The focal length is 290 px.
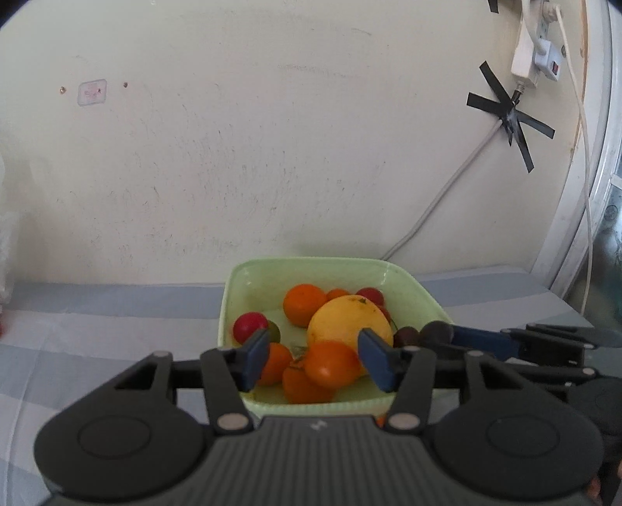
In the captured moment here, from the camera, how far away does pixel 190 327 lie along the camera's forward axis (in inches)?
9.31

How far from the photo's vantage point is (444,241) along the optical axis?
1.225 ft

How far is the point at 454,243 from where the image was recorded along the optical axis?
1.247ft

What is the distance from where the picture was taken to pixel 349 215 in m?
0.315

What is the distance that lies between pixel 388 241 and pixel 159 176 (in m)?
0.268

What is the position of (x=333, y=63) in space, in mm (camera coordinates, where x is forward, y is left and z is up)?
(222, -14, 191)

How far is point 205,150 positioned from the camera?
0.776 ft

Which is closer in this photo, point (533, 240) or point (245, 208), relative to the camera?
point (245, 208)

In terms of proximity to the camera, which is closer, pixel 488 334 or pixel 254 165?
pixel 488 334

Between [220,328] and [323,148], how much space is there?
19.4 centimetres

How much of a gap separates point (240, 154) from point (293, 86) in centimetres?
8.1

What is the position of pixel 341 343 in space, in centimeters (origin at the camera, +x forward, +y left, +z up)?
(16.3, -1.4, -4.4)

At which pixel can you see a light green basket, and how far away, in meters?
(229,296), 0.213 meters

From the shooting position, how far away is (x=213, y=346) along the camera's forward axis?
22.2 cm

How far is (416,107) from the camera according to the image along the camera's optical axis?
10.41 inches

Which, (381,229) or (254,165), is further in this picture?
(381,229)

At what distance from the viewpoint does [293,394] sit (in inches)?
6.08

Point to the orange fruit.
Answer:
(331, 364)

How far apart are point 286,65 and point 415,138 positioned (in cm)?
15.8
